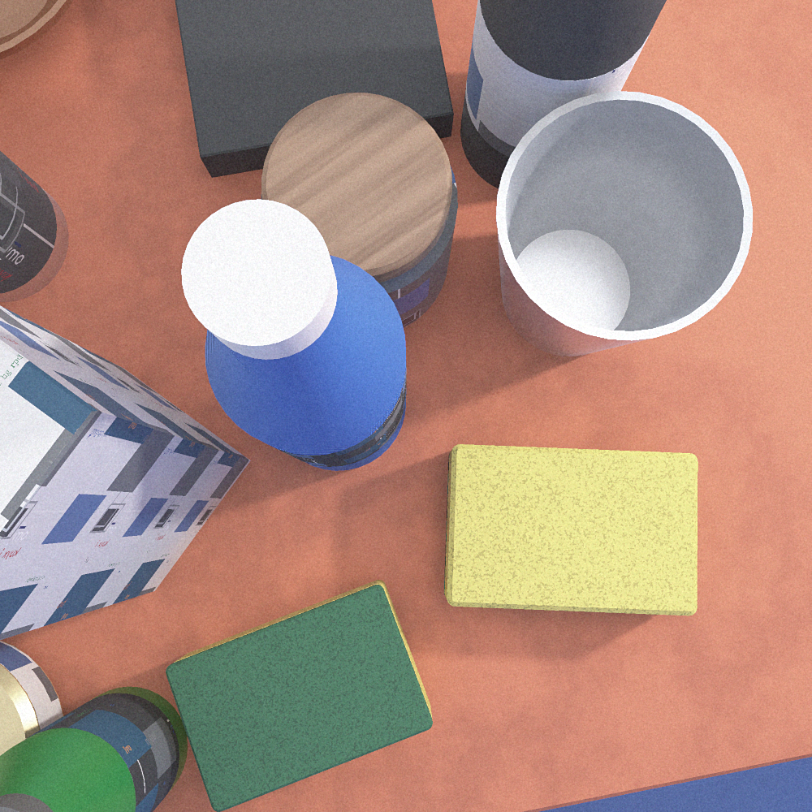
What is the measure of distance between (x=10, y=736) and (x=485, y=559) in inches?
7.80

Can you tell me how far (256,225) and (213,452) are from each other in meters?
0.163

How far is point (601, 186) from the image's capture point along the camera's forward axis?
0.381 metres

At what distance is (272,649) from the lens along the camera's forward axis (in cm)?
37.3

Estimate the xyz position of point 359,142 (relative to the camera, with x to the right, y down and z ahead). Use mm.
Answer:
(-16, -91, 327)

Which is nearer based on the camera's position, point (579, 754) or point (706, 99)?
point (579, 754)

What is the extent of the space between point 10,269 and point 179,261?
0.072m

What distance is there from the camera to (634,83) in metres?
0.435

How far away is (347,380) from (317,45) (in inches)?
8.62

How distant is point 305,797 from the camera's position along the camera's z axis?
0.400m

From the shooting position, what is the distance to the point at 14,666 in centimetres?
38.4

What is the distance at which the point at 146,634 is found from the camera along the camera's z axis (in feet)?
1.338

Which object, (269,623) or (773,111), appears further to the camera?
(773,111)

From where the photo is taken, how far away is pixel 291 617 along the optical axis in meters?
0.378

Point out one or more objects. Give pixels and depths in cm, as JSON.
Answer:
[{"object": "cup", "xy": [618, 223], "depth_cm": 40.3}, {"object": "sponge", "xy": [572, 529], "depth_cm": 38.0}]

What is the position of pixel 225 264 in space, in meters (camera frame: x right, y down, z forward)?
(-0.036, -0.028, 0.190)

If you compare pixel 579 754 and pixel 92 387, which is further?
pixel 579 754

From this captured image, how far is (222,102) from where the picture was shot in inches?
16.02
